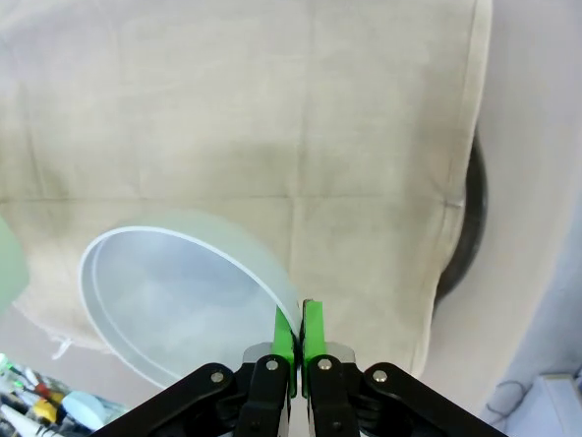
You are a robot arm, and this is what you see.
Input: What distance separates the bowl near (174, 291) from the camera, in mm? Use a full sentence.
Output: The z-distance from the camera to the bowl near (174, 291) is 173mm.
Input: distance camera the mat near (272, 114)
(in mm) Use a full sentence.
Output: The mat near (272, 114) lies at roughly 204mm from the camera.
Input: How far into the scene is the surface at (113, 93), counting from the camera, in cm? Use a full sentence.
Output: The camera is separated from the surface at (113, 93) by 21.0cm.
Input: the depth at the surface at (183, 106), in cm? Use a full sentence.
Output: Measured from the camera, the surface at (183, 106) is 20.9cm away.
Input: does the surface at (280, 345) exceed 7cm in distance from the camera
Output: Yes
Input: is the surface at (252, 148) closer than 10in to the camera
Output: Yes
